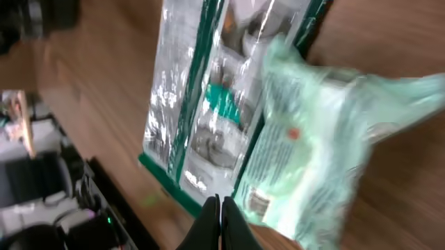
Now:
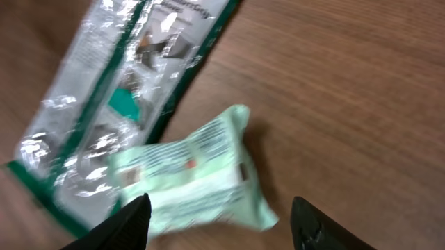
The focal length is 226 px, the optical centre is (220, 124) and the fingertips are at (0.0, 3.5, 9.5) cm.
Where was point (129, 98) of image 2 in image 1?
[224, 96]
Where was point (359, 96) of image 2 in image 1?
out of view
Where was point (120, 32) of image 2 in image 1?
[201, 11]
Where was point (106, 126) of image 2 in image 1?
[208, 127]
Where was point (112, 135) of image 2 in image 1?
[217, 136]
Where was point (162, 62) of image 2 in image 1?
[256, 48]
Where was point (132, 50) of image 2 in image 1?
[217, 34]
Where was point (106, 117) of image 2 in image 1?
[207, 116]
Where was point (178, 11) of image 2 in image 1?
out of view
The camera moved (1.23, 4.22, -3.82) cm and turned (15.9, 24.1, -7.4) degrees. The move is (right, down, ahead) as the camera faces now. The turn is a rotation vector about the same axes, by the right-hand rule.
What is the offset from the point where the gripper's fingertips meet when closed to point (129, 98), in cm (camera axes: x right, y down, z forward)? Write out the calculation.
Same point in image 1: (224, 96)
Lens distortion: small
Without the rotation = (224, 96) rotated by (-15.9, -24.1, 7.4) degrees = (123, 154)
Parallax in y = 154 − 98 = 56 px
Pixels from centre = 154 − 124 = 30 px
Depth = (focal length × move down − pixels from centre × move ahead) / parallax = (226 × 4.22 − 30 × (-3.82)) / 56 = (953.72 − (-114.6)) / 56 = 1068.32 / 56 = 19.1 cm
Right of the camera = (x − centre x) × depth / focal length = (129 − 220) × 19.1 / 226 = -7.7 cm
Down from the camera = (y − centre y) × depth / focal length = (98 − 124) × 19.1 / 226 = -2.2 cm
Offset = (right, down, depth) − fingertips = (-7.7, -2.2, 19.1) − (0.0, 3.5, 9.5) = (-7.7, -5.7, 9.6) cm
Between the fingers? no
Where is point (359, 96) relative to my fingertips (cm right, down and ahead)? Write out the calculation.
Same point in image 1: out of view, so can't triangulate
Depth by eye ≈ 14.8 cm
Right of the camera = (x − centre x) × depth / focal length = (359 − 220) × 14.8 / 226 = 9.1 cm
Down from the camera = (y − centre y) × depth / focal length = (96 − 124) × 14.8 / 226 = -1.8 cm
Offset = (right, down, depth) − fingertips = (9.1, -1.8, 14.8) − (0.0, 3.5, 9.5) = (9.1, -5.3, 5.3) cm
Between the fingers? no
